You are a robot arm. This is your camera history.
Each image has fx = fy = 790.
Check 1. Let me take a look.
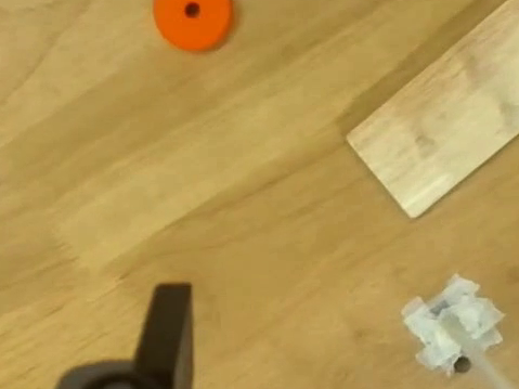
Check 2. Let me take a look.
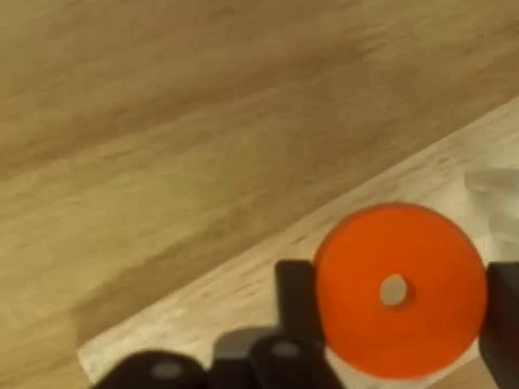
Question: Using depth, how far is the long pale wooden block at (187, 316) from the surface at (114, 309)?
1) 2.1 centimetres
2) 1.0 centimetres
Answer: 1

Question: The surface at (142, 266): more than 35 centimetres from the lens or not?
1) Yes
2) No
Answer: 2

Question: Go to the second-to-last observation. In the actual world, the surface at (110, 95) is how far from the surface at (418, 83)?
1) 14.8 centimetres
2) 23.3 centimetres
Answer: 1

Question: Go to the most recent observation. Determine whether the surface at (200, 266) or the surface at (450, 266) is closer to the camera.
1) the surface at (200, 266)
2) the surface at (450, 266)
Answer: 2

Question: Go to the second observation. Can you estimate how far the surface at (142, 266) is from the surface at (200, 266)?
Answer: 1.5 centimetres.

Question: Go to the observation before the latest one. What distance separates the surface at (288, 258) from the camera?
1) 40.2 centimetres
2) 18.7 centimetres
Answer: 1

